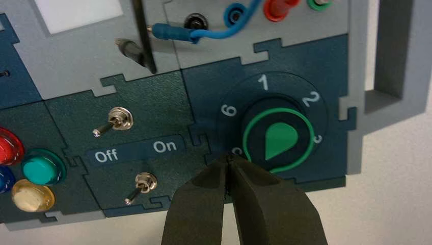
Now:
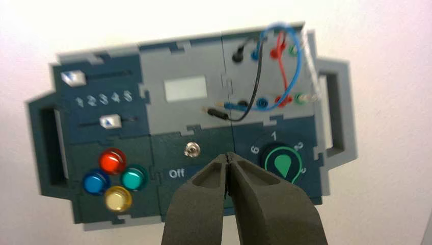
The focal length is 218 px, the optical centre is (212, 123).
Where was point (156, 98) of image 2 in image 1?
[26, 30]
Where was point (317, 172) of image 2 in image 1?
[342, 139]
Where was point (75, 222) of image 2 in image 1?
out of view
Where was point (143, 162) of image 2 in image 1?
[49, 144]
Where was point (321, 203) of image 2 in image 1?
[343, 185]
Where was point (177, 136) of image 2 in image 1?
[87, 97]
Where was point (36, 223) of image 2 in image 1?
out of view
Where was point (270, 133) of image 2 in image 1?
[257, 79]
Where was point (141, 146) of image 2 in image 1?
[37, 119]
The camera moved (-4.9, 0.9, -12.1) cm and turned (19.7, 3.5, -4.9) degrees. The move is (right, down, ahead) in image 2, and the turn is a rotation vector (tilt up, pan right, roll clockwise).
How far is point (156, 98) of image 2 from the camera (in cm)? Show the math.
In image 1: (26, 30)
Lens distortion: small
Without the rotation = (26, 30) rotated by (-19.7, -3.5, 4.9) degrees = (26, 92)
Disparity in x = 26 - 156 = -130 px
Pixels from centre = 26 - 212 = -186 px
Depth = (focal length * move right - pixels from centre * move ahead) / disparity = (218 * (-4.9) - (-186) * (-12.1)) / (-130) = (-1068.2 - 2250.6) / (-130) = -3318.8 / (-130) = 25.5 cm
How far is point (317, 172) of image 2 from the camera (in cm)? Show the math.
In image 1: (342, 139)
Lens distortion: small
Without the rotation = (342, 139) rotated by (-19.7, -3.5, 4.9) degrees = (331, 229)
Disparity in y = 229 - 172 = 57 px
Pixels from centre = 229 - 123 = 106 px
Depth = (focal length * move down - pixels from centre * move ahead) / disparity = (218 * 0.9 - 106 * (-12.1)) / 57 = (196.2 - (-1282.6)) / 57 = 1478.8 / 57 = 25.9 cm
